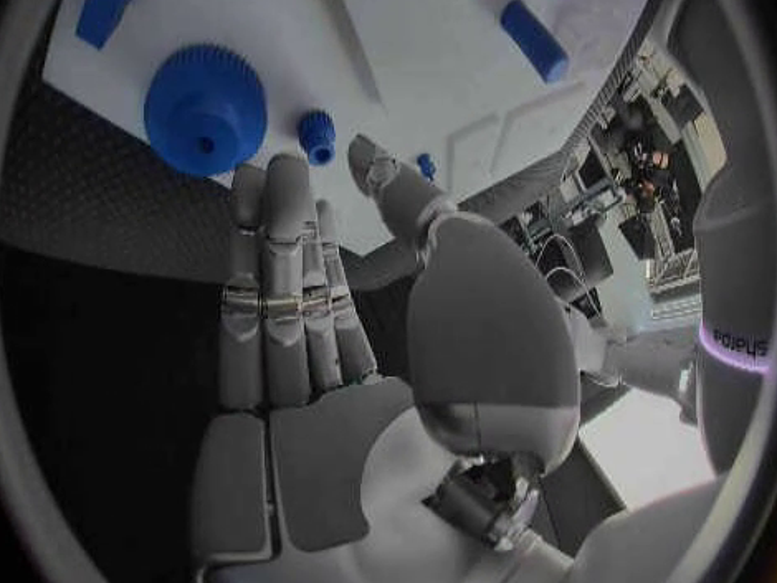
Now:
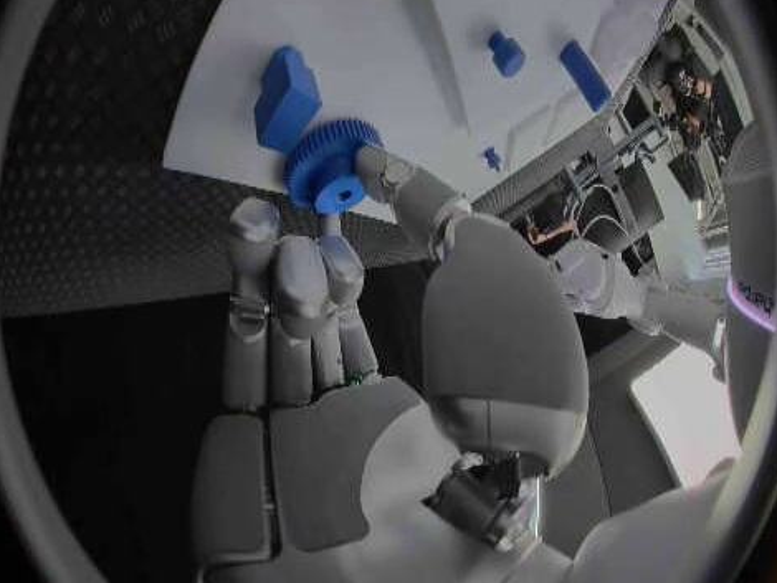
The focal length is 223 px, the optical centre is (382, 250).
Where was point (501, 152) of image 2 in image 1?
[439, 165]
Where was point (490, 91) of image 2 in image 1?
[405, 45]
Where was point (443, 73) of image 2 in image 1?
[339, 8]
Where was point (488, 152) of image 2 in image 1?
[422, 159]
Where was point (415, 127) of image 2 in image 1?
[309, 86]
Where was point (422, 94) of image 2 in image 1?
[311, 34]
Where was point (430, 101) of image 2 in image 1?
[325, 48]
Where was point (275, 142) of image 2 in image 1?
moved
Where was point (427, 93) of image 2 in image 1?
[318, 33]
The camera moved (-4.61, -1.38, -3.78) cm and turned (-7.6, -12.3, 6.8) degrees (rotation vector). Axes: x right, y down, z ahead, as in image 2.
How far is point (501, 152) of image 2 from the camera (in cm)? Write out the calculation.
In image 1: (439, 165)
Lens distortion: too large to triangulate
Estimated depth: about 23.2 cm
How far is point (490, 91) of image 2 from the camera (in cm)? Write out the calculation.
In image 1: (405, 45)
Lens distortion: too large to triangulate
Estimated depth: about 11.2 cm
